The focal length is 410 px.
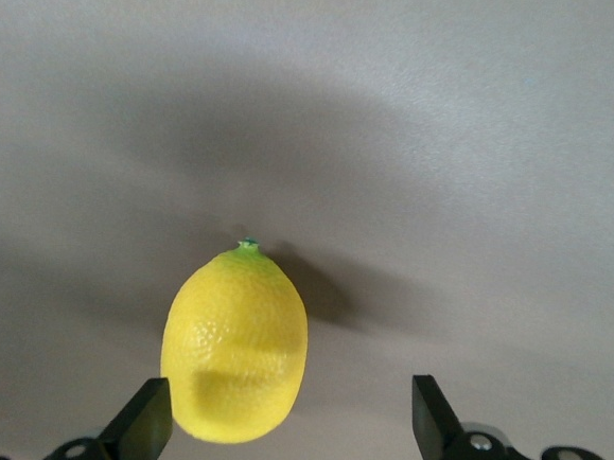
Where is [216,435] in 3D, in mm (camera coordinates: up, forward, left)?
(-77, 154, 34)

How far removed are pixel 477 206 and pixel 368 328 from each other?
0.077m

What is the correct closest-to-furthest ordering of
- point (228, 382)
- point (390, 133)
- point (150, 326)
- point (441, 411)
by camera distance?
point (441, 411) < point (228, 382) < point (390, 133) < point (150, 326)

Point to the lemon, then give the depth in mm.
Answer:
[235,342], 150 mm

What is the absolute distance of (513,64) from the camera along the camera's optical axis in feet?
0.534

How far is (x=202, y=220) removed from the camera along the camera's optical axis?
0.192 meters

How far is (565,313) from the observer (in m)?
0.187

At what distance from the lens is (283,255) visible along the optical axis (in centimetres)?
19.3

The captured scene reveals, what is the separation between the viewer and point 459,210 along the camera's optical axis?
180 mm

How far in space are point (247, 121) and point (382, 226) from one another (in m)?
0.075

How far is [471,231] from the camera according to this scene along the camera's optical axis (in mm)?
182

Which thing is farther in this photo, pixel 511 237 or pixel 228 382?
pixel 511 237

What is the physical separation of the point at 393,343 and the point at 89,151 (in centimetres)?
16.9

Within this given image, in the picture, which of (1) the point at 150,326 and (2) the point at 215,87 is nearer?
(2) the point at 215,87

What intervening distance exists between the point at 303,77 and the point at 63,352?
186 millimetres

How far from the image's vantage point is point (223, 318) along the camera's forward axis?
0.499ft

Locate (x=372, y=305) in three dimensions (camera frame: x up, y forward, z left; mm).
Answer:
(-36, 195, -31)

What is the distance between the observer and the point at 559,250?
18.0cm
